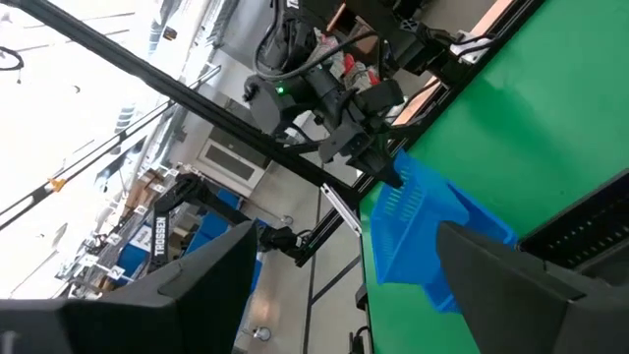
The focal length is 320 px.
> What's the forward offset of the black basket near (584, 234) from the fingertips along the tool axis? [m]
Something like 0.140 meters.
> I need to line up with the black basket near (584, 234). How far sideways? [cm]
Roughly 21.6 centimeters to the right for the black basket near (584, 234).
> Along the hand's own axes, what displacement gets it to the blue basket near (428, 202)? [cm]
The hand-frame displacement from the fingertips to the blue basket near (428, 202) is 11.3 centimeters to the right, 9.1 centimeters down and 22.6 centimeters forward.
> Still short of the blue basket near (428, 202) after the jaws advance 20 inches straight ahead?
no
